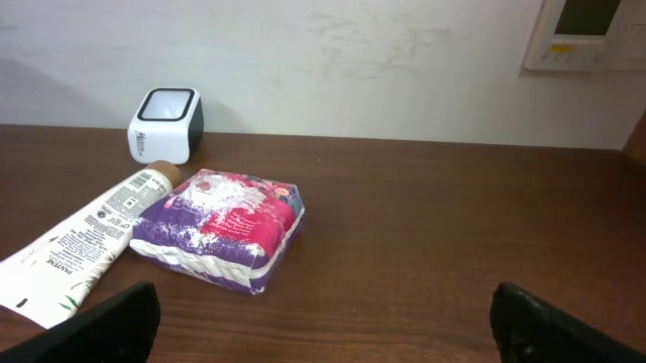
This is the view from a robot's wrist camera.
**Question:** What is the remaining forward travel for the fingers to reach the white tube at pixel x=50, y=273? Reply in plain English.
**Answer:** Measured along the approach axis, the fingertips are short of the white tube at pixel x=50, y=273 by 14.1 cm.

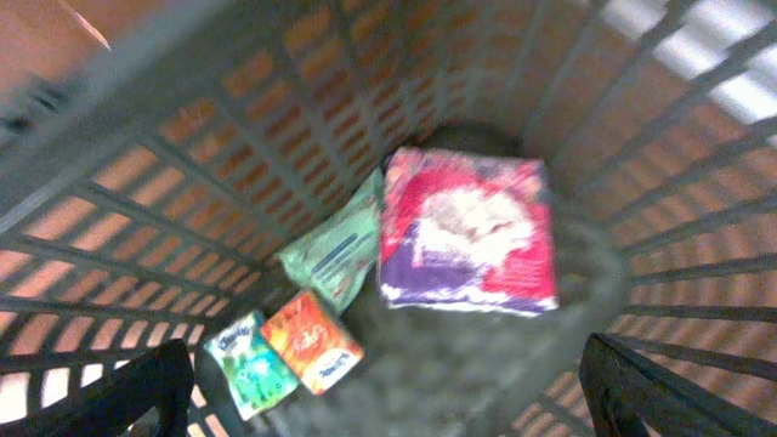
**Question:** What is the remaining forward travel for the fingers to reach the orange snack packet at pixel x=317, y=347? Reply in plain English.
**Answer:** Measured along the approach axis, the fingertips are short of the orange snack packet at pixel x=317, y=347 by 17.2 cm.

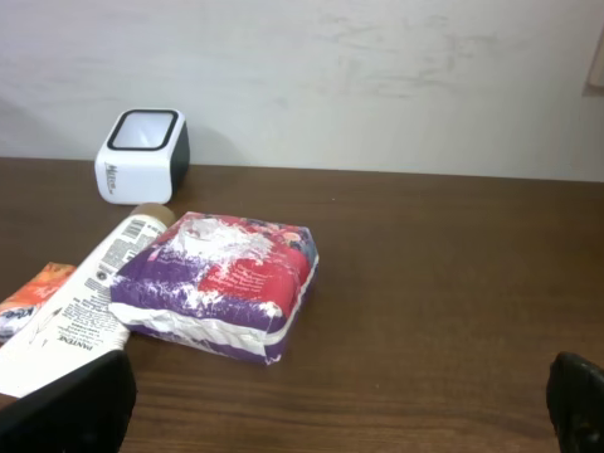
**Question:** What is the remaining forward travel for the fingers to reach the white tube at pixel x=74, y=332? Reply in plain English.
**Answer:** Measured along the approach axis, the fingertips are short of the white tube at pixel x=74, y=332 by 14.7 cm.

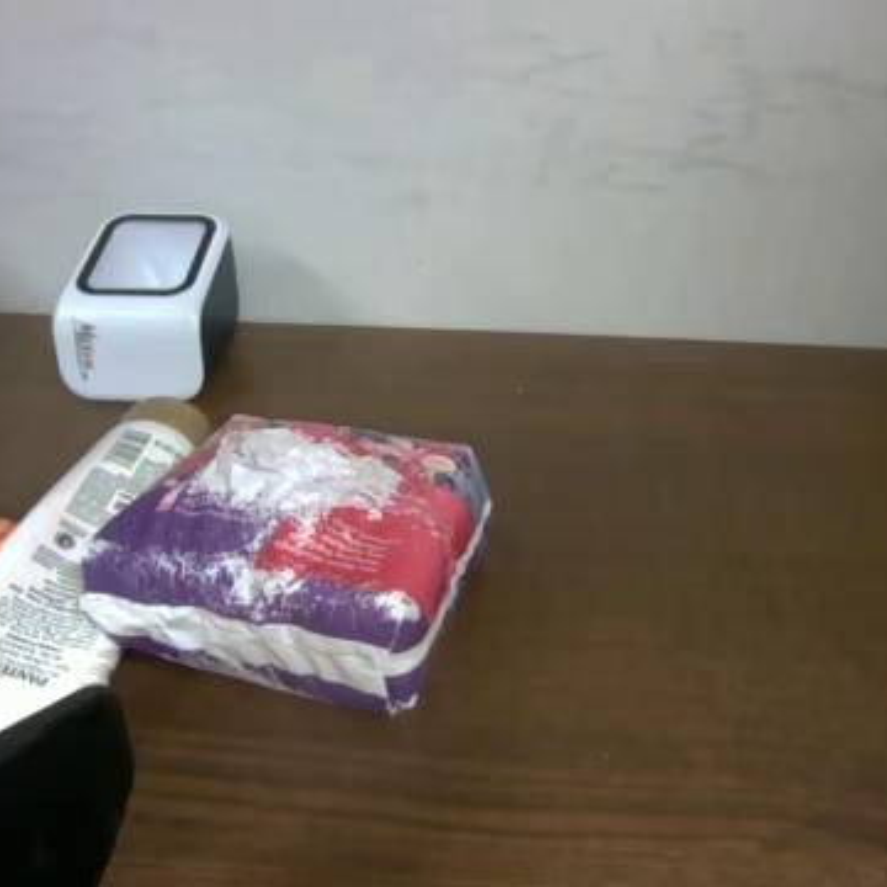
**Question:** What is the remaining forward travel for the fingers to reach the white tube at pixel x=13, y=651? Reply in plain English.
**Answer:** Measured along the approach axis, the fingertips are short of the white tube at pixel x=13, y=651 by 14.7 cm.

